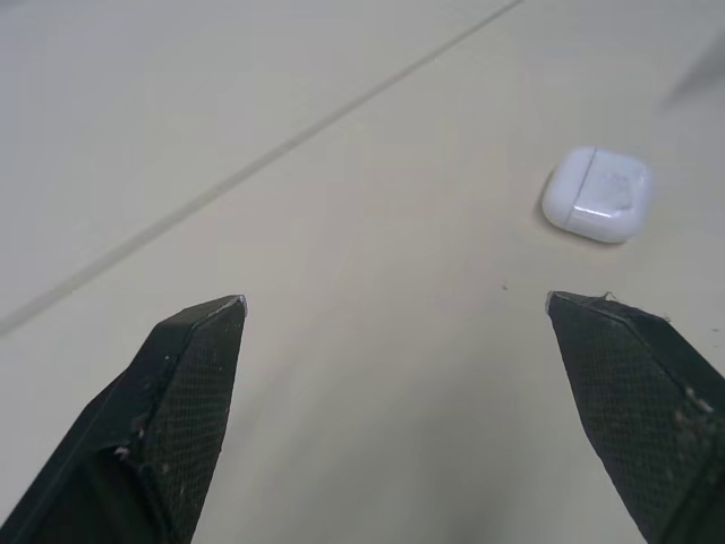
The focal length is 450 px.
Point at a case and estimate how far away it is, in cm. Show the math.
Pixel: (596, 194)
Edges: (550, 179), (647, 208)
Apparent size = sqrt((647 - 550)**2 + (208 - 179)**2) = 101 px
Physical size ~ 4.5 cm
Distance = focal length * physical size / apparent size = 450 * 4.5 / 101 = 20.0 cm
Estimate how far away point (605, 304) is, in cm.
8.4
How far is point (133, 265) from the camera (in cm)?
23.8
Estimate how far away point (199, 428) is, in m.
0.072
